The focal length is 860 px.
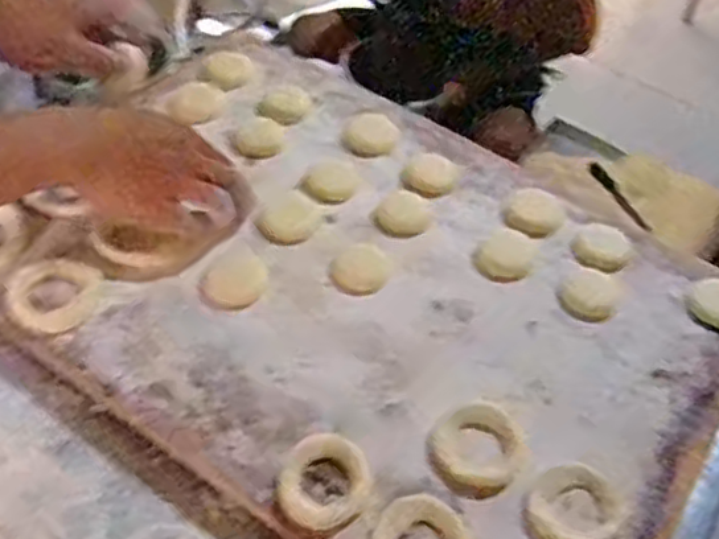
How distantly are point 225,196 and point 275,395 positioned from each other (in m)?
0.173

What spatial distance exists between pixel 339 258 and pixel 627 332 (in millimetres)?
243

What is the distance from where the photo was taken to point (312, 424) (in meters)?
0.612

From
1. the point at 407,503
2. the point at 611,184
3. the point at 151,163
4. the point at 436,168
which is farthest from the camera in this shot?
the point at 611,184

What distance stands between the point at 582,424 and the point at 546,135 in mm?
1618

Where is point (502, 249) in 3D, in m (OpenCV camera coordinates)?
(0.123, -0.018, 0.740)

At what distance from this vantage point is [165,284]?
0.670m

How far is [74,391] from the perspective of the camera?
615 millimetres

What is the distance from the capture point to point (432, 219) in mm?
754

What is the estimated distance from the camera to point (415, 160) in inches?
31.19

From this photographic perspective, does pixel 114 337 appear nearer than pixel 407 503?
No

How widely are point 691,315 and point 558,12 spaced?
4.302 feet

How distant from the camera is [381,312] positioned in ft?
2.269

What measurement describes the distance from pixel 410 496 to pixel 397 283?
19.1 centimetres

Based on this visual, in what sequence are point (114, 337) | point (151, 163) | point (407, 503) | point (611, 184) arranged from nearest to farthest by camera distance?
point (407, 503) < point (114, 337) < point (151, 163) < point (611, 184)

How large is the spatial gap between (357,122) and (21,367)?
1.258ft

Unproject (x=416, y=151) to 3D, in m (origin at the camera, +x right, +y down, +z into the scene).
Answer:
(0.053, -0.110, 0.799)

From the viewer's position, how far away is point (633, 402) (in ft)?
2.177

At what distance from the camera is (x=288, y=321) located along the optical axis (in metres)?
0.670

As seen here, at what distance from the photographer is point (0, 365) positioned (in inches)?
25.15

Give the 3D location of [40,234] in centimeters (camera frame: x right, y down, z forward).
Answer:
(-25.8, -2.8, 68.1)

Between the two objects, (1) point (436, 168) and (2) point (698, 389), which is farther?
(1) point (436, 168)

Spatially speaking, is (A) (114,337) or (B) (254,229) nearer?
(A) (114,337)
